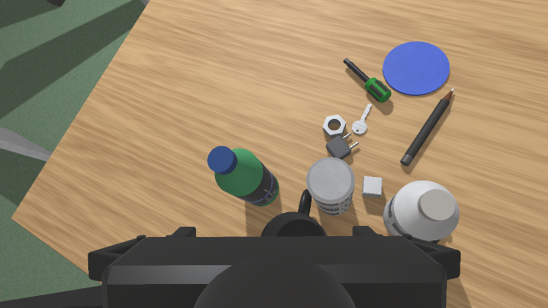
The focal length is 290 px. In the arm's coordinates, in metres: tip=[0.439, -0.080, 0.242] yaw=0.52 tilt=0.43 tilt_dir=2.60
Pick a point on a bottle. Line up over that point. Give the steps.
Bottle: at (243, 175)
Going straight down, the gripper lands at: (314, 242)
Gap right in the image ≈ -0.067 m
Gap up in the image ≈ 0.073 m
Image right, in the arm's axes = (cos(yaw), sin(yaw)) = (cos(0.52), sin(0.52)) = (0.868, 0.497)
Image up, in the arm's axes = (-sin(yaw), cos(yaw)) = (-0.497, 0.868)
Move = gap right · image right + gap up · image up = -0.067 · (0.868, 0.497) + 0.073 · (-0.497, 0.868) = (-0.094, 0.030) m
New position = tip + move = (0.439, -0.080) + (-0.094, 0.030) = (0.345, -0.050) m
Distance to move = √((-0.094)² + 0.030²) = 0.099 m
Lined up before the move (within 0.02 m)? 0.099 ≥ 0.02, so no
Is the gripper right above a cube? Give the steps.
Cube: at (372, 186)
Going straight down, the gripper lands at: (314, 242)
Gap right in the image ≈ 0.086 m
Gap up in the image ≈ 0.074 m
Image right, in the arm's axes = (cos(yaw), sin(yaw)) = (cos(0.52), sin(0.52)) = (0.868, 0.497)
Image up, in the arm's axes = (-sin(yaw), cos(yaw)) = (-0.497, 0.868)
Move = gap right · image right + gap up · image up = 0.086 · (0.868, 0.497) + 0.074 · (-0.497, 0.868) = (0.038, 0.107) m
New position = tip + move = (0.439, -0.080) + (0.038, 0.107) = (0.477, 0.027) m
Distance to move = √(0.038² + 0.107²) = 0.114 m
Lined up (within 0.02 m)? 0.114 ≥ 0.02, so no
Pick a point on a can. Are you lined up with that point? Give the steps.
Can: at (331, 185)
Going straight down, the gripper lands at: (314, 242)
Gap right in the image ≈ 0.033 m
Gap up in the image ≈ 0.057 m
Image right, in the arm's axes = (cos(yaw), sin(yaw)) = (cos(0.52), sin(0.52)) = (0.868, 0.497)
Image up, in the arm's axes = (-sin(yaw), cos(yaw)) = (-0.497, 0.868)
Move = gap right · image right + gap up · image up = 0.033 · (0.868, 0.497) + 0.057 · (-0.497, 0.868) = (0.000, 0.066) m
New position = tip + move = (0.439, -0.080) + (0.000, 0.066) = (0.439, -0.014) m
Distance to move = √(0.000² + 0.066²) = 0.066 m
Lined up (within 0.02 m)? 0.066 ≥ 0.02, so no
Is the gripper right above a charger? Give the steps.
Charger: at (340, 147)
Going straight down, the gripper lands at: (314, 242)
Gap right in the image ≈ 0.047 m
Gap up in the image ≈ 0.139 m
Image right, in the arm's axes = (cos(yaw), sin(yaw)) = (cos(0.52), sin(0.52)) = (0.868, 0.497)
Image up, in the arm's axes = (-sin(yaw), cos(yaw)) = (-0.497, 0.868)
Move = gap right · image right + gap up · image up = 0.047 · (0.868, 0.497) + 0.139 · (-0.497, 0.868) = (-0.028, 0.144) m
New position = tip + move = (0.439, -0.080) + (-0.028, 0.144) = (0.411, 0.064) m
Distance to move = √((-0.028)² + 0.144²) = 0.147 m
Lined up (within 0.02 m)? 0.147 ≥ 0.02, so no
